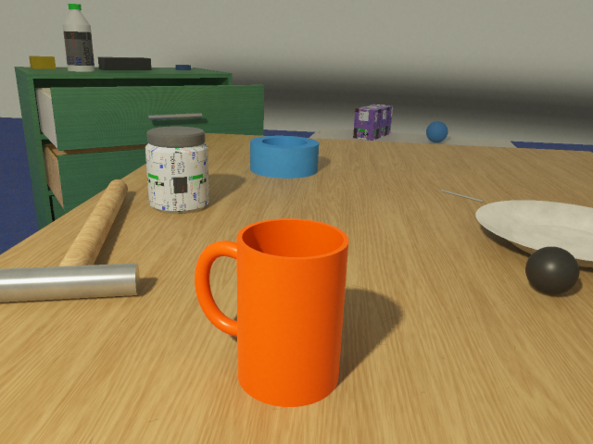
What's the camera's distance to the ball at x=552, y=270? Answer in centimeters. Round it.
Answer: About 43 centimetres
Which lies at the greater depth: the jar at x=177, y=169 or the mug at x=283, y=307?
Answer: The jar
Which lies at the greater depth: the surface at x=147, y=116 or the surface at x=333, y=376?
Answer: The surface at x=147, y=116
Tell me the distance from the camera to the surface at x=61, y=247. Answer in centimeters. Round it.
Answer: About 51 centimetres
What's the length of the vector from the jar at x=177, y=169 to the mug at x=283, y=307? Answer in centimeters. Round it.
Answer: About 36 centimetres
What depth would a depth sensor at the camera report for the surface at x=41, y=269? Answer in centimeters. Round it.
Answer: About 40 centimetres
